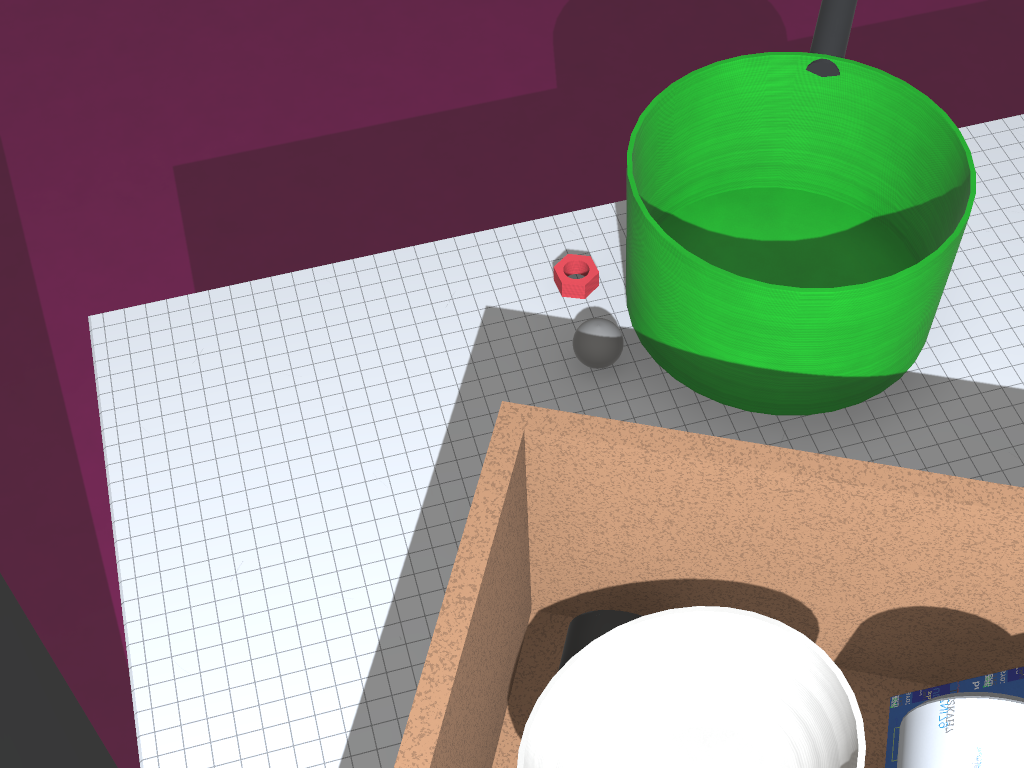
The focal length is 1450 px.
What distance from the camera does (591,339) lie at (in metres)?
0.876

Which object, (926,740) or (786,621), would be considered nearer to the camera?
(926,740)

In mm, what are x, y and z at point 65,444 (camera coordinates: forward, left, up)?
(2022, 623, -84)

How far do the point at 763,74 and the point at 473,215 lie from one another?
1.380 m

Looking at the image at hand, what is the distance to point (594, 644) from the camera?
0.686 m

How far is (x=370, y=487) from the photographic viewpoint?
0.849 m

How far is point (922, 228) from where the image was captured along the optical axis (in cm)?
91.9

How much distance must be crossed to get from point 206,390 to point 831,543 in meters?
0.410

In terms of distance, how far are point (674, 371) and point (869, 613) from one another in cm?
22.2

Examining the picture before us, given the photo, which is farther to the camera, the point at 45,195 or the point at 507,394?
the point at 45,195

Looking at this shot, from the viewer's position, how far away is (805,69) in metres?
0.907

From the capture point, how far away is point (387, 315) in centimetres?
93.0

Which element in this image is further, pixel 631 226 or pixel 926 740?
pixel 631 226

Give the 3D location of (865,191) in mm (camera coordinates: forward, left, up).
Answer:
(955, -233, 127)

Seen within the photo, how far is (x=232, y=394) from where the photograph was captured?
35.22 inches

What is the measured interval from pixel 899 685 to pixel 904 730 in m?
0.160

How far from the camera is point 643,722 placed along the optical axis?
0.684 meters

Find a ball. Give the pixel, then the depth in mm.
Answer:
(598, 343), 875 mm
